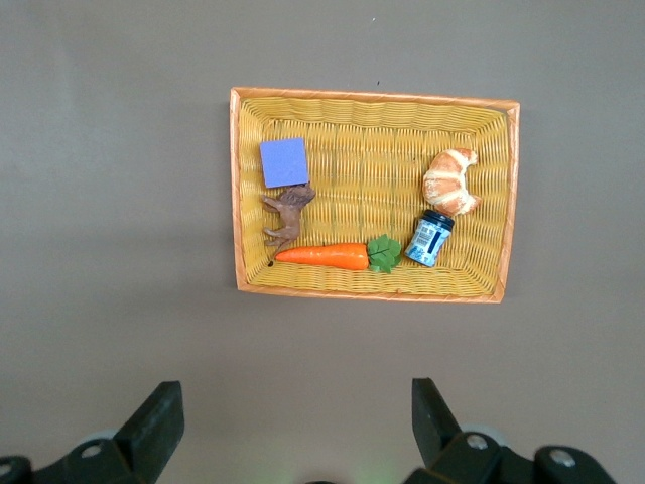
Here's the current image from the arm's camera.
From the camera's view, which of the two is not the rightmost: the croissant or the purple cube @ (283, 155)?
the purple cube
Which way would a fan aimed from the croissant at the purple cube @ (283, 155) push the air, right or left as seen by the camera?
left
